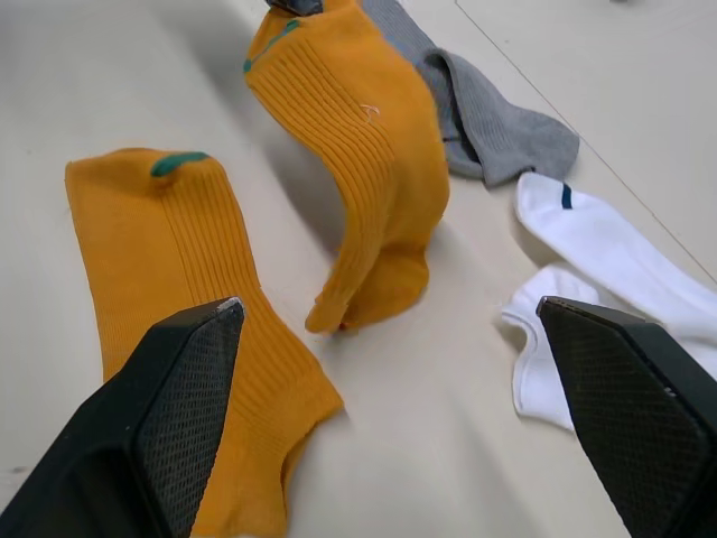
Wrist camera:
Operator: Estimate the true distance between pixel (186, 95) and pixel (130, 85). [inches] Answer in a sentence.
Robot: My estimate is 1.4 inches.
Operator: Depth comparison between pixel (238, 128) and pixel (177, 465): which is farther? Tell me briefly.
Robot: Pixel (238, 128).
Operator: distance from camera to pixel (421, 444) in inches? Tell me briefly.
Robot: Somewhere near 7.5 inches.
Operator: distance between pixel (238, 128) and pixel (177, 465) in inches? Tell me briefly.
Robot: Estimated: 9.5 inches.
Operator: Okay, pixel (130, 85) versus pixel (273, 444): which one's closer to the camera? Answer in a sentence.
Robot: Pixel (273, 444) is closer.
